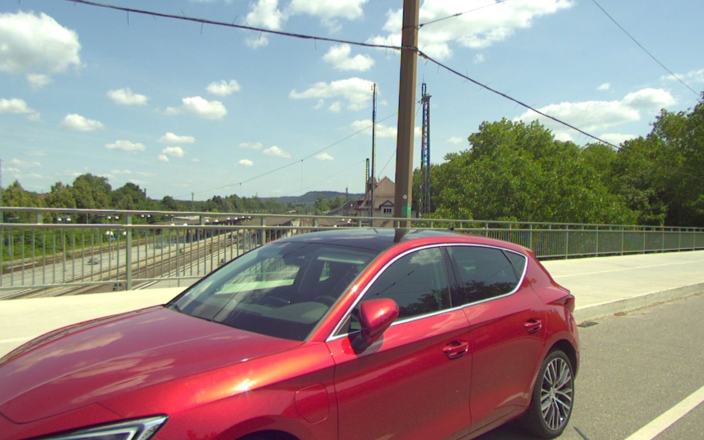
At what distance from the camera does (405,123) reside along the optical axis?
1346cm

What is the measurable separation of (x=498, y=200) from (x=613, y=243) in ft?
19.1

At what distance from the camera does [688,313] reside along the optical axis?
981cm

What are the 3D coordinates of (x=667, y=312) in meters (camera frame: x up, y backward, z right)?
(-1.59, -9.89, 5.60)

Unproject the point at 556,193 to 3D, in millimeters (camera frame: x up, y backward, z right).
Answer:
(1239, -26091, 9708)

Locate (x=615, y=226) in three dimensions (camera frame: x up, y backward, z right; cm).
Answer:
(-27, -2517, 1198)

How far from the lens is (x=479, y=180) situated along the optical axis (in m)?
29.1

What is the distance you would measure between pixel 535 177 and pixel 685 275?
1374 cm

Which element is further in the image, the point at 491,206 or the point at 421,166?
the point at 421,166

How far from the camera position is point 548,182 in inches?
1085

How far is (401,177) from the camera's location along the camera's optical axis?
13.5 metres

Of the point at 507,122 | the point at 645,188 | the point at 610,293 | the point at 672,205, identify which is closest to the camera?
the point at 610,293

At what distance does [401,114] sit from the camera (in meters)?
13.5

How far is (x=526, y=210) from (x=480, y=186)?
2.49 m

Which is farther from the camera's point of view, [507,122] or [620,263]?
[507,122]

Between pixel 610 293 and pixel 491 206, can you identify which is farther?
pixel 491 206

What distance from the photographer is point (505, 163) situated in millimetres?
26199

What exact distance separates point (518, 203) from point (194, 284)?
2515cm

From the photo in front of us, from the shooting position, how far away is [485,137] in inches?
2854

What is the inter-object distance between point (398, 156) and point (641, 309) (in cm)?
618

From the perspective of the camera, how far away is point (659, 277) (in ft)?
45.7

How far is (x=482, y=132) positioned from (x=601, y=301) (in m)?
65.4

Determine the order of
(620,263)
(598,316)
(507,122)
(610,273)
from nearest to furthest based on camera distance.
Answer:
(598,316) → (610,273) → (620,263) → (507,122)
